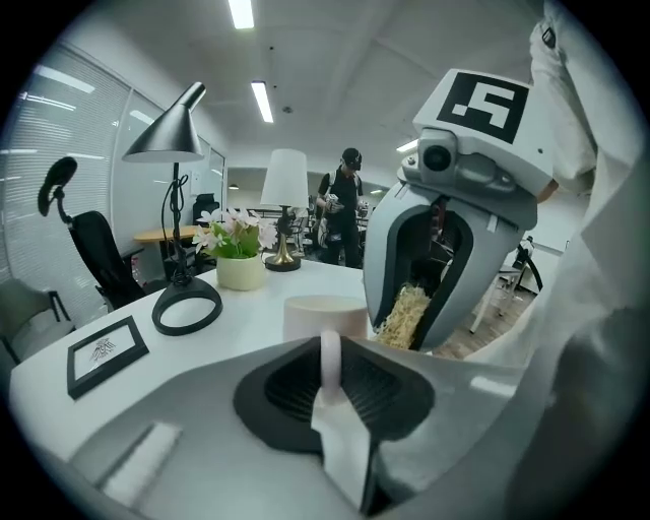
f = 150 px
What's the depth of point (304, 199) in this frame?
Around 17.5 inches.
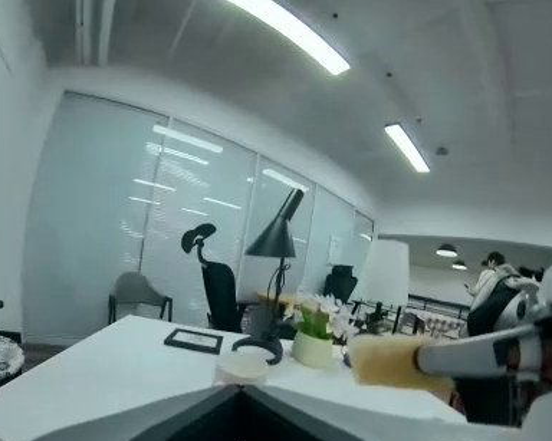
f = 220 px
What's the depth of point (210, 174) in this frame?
Around 89.8 inches.
